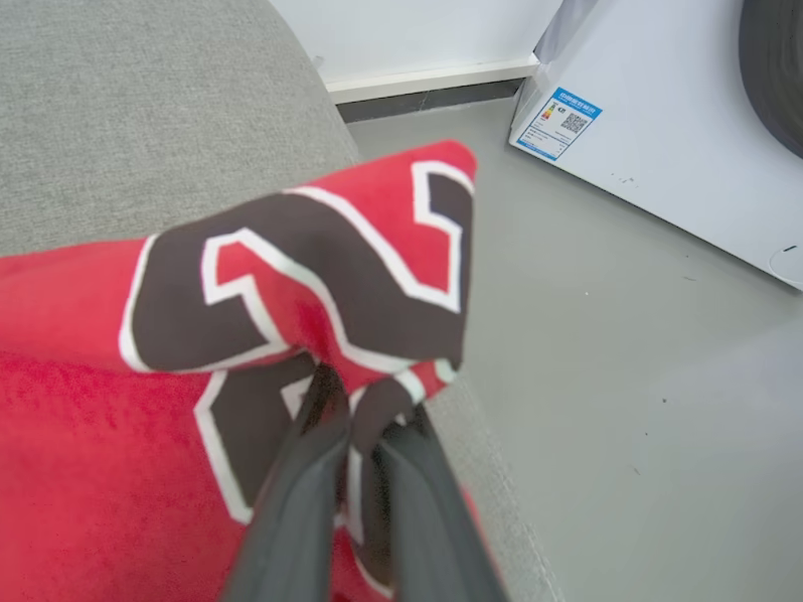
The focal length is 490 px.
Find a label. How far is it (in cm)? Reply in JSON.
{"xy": [571, 113], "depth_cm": 69.3}
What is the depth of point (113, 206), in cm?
19.8
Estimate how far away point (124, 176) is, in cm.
20.5
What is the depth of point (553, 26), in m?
0.683
